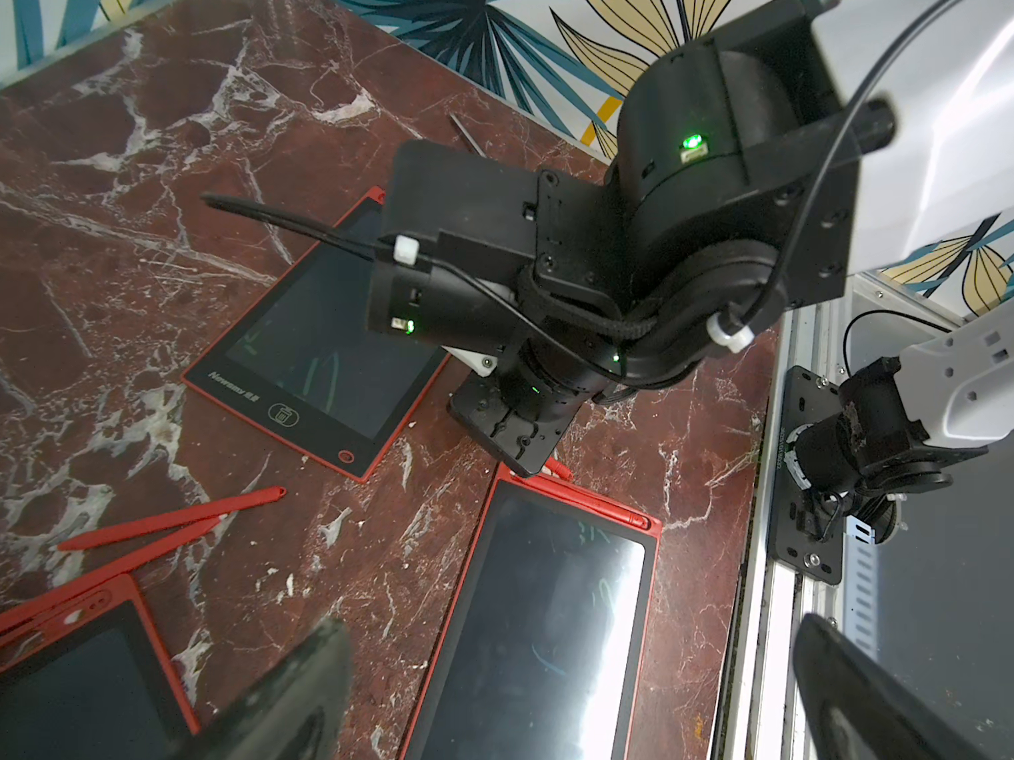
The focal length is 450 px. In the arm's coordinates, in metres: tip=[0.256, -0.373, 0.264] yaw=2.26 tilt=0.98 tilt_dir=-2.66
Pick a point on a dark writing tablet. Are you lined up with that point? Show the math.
Dark writing tablet: pixel (526, 703)
Where the gripper would land if lowered straight down: (462, 630)
Gap right in the image: about 0.046 m
Gap up in the image: about -0.040 m
Image right, in the arm's axes = (cos(yaw), sin(yaw)) = (cos(2.26), sin(2.26)) = (-0.636, 0.772)
Image up, in the arm's axes = (-sin(yaw), cos(yaw)) = (-0.772, -0.636)
Move = gap right * image right + gap up * image up = 0.046 * (-0.636, 0.772) + (-0.040) * (-0.772, -0.636) = (0.002, 0.061) m
New position = tip + move = (0.256, -0.373) + (0.002, 0.061) = (0.258, -0.312) m
Distance to move = sqrt(0.002^2 + 0.061^2) = 0.061 m
Lined up (within 0.02 m)? 0.061 >= 0.02, so no
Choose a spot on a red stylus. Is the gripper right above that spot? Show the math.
Red stylus: pixel (117, 533)
Where the gripper would land if lowered straight down: (462, 630)
Gap right in the image: about -0.210 m
Gap up in the image: about 0.049 m
Image right, in the arm's axes = (cos(yaw), sin(yaw)) = (cos(2.26), sin(2.26)) = (-0.636, 0.772)
Image up, in the arm's axes = (-sin(yaw), cos(yaw)) = (-0.772, -0.636)
Move = gap right * image right + gap up * image up = -0.210 * (-0.636, 0.772) + 0.049 * (-0.772, -0.636) = (0.096, -0.193) m
New position = tip + move = (0.256, -0.373) + (0.096, -0.193) = (0.352, -0.566) m
Distance to move = sqrt(0.096^2 + (-0.193)^2) = 0.216 m
Lined up (within 0.02 m)? 0.216 >= 0.02, so no
